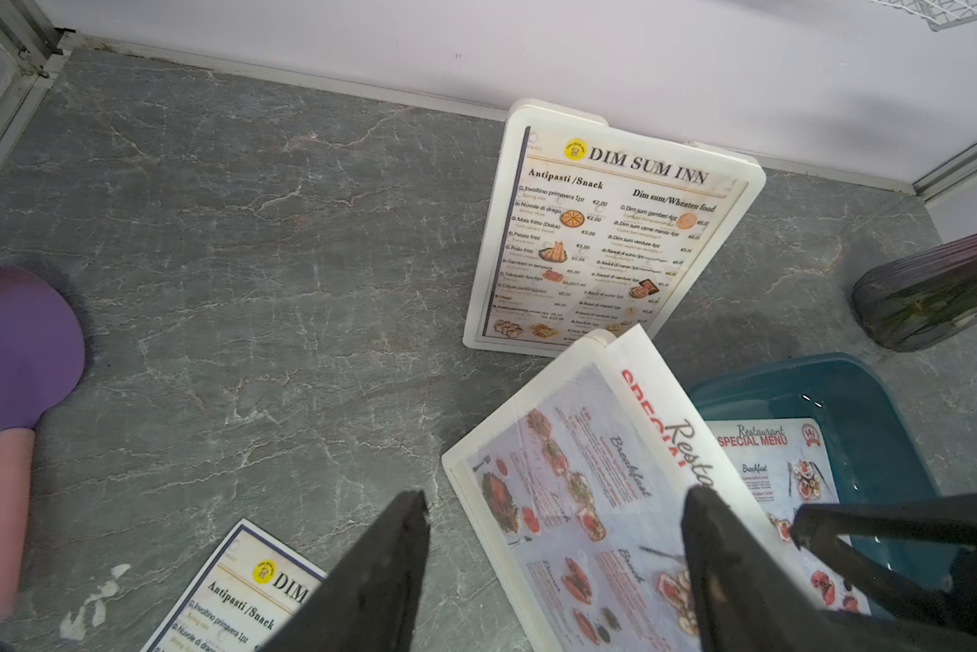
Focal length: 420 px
How much distance separates the camera from the red-headed menu at column 663, row 419?
A) 17.2 cm
B) 24.3 cm
C) 34.3 cm
A

Where does the red-headed menu at column 663, row 419 sit, left or right, with respect to the gripper?
A) right
B) left
A

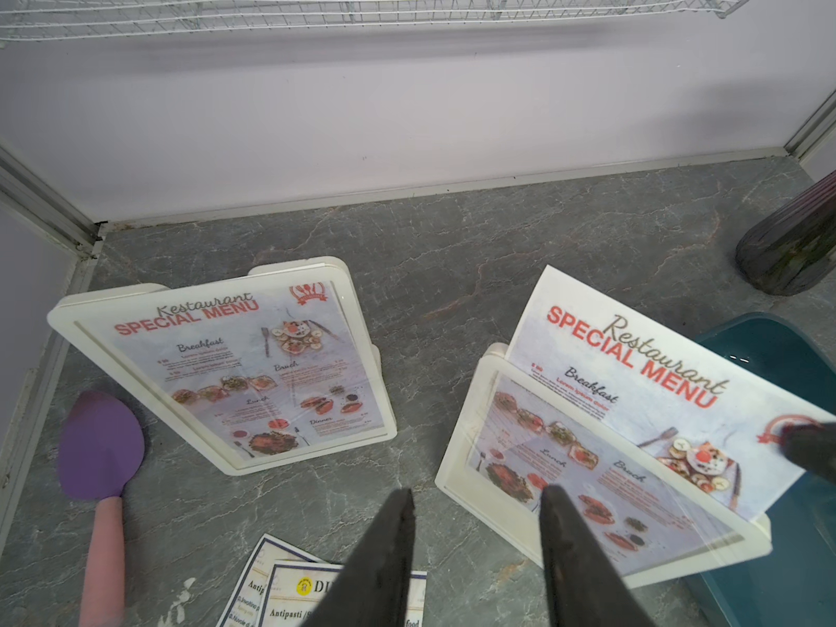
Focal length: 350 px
How much distance separates the camera from the SPECIAL MENU sheet at column 642, row 381?
A) 7.6 cm
B) 16.4 cm
C) 11.2 cm
D) 24.2 cm
B

Where does the SPECIAL MENU sheet at column 642, row 381 sit, left or right, with respect to the gripper?
A) right
B) left
A

